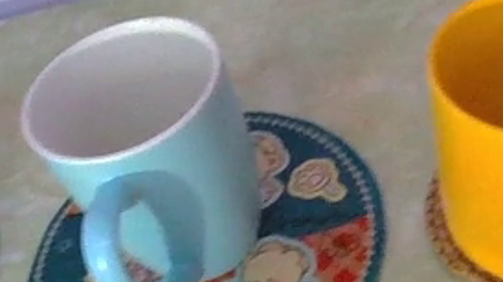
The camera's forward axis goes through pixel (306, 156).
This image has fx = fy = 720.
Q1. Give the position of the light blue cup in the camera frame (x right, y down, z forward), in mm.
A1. -57, 0, 257

